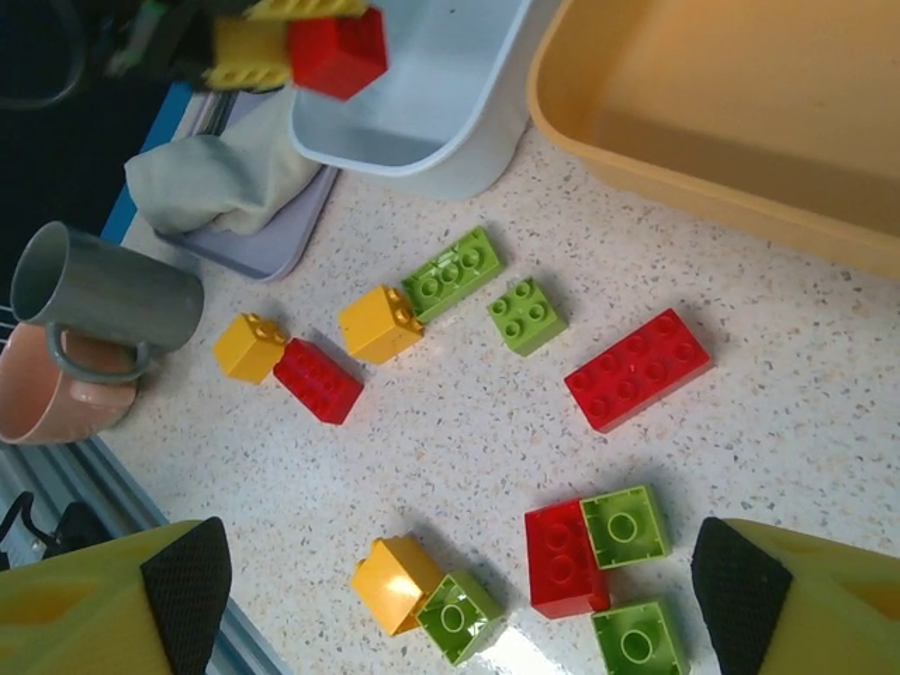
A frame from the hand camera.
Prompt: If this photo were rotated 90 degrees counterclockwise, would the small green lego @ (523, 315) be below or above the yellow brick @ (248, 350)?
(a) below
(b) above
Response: b

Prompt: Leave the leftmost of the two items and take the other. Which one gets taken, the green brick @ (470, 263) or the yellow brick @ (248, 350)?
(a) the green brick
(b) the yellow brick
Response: a

